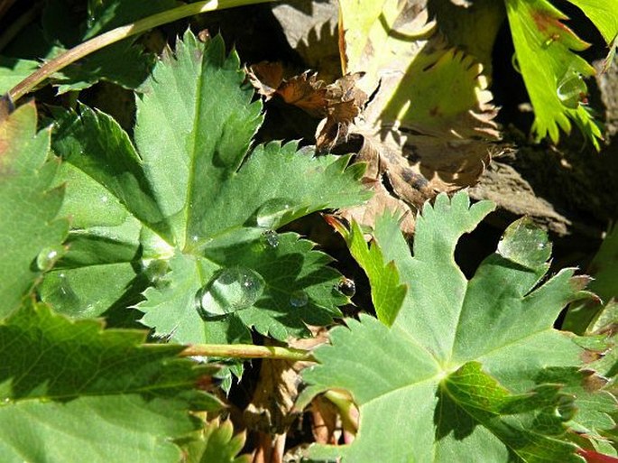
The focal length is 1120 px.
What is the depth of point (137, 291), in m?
0.141
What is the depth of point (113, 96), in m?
0.166
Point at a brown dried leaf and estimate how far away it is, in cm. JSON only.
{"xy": [279, 390], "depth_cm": 16.0}
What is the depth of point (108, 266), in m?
0.142
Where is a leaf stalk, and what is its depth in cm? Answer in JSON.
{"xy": [248, 351], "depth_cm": 13.7}
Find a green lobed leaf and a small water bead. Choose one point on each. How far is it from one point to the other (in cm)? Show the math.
Green lobed leaf: at (193, 208), depth ~ 14.6 cm
Small water bead: at (229, 292), depth ~ 14.1 cm
Offset across the image ~ 1.2 cm
Depth offset = 14.6 - 14.1 = 0.5 cm
Straight-line distance = sqrt(offset across the image**2 + depth offset**2) = sqrt(1.2**2 + 0.5**2) = 1.3 cm
